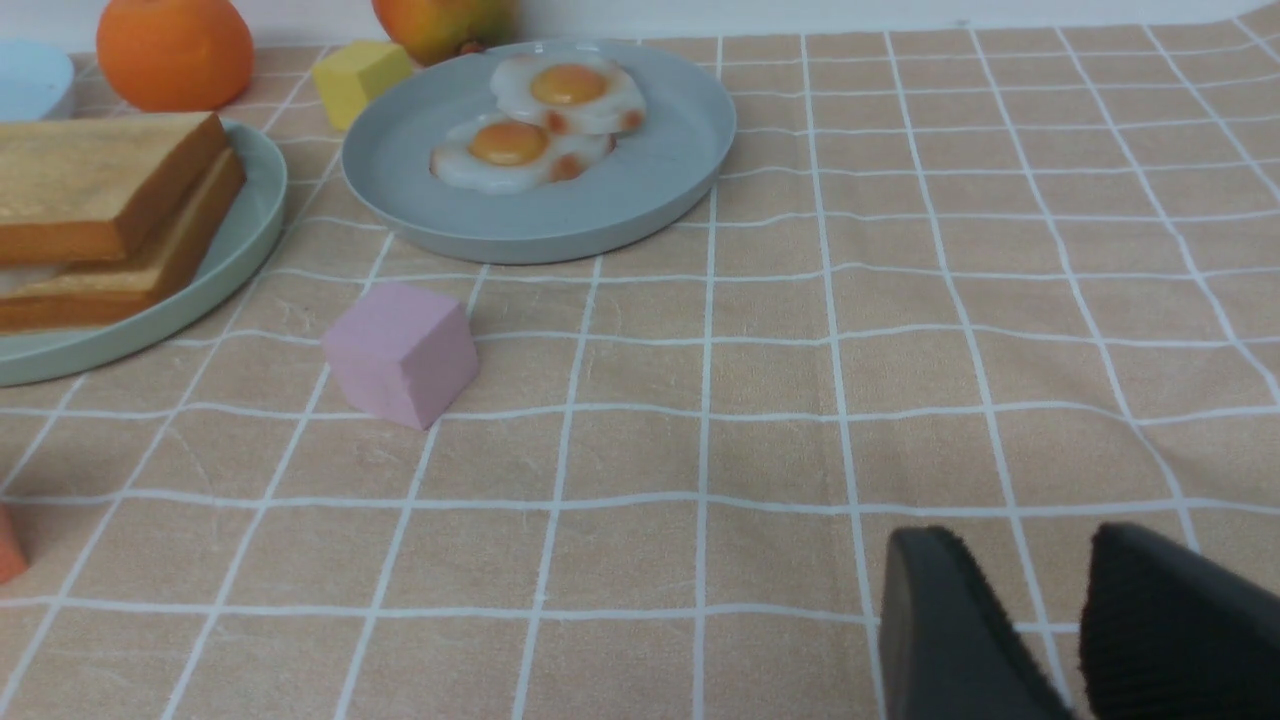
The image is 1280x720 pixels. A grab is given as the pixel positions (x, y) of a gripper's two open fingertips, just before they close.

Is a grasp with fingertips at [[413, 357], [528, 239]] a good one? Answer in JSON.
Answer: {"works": false, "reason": "finger_hits_object"}

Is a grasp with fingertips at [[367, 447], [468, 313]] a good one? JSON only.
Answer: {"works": true}

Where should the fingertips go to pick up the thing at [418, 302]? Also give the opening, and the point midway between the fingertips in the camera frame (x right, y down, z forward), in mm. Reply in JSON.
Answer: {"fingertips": [[301, 395], [515, 351]], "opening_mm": 76, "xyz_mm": [-90, -1, 328]}

